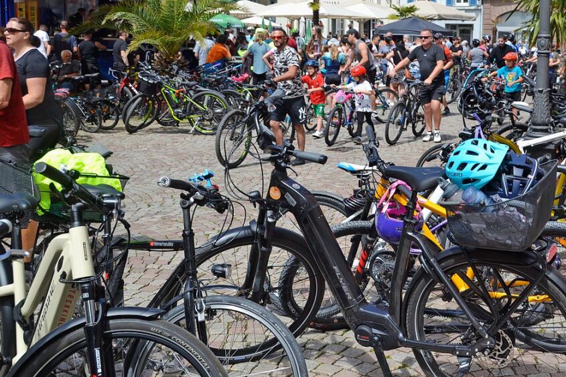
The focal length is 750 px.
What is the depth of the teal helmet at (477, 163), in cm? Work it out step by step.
Edge pixels: (445, 163), (502, 163)
Real size: about 29.4 cm
Size in the image = 502 - 445 = 57 px
Depth = focal length * real size / size in the image = 750 * 29.4 / 57 = 386.8 cm
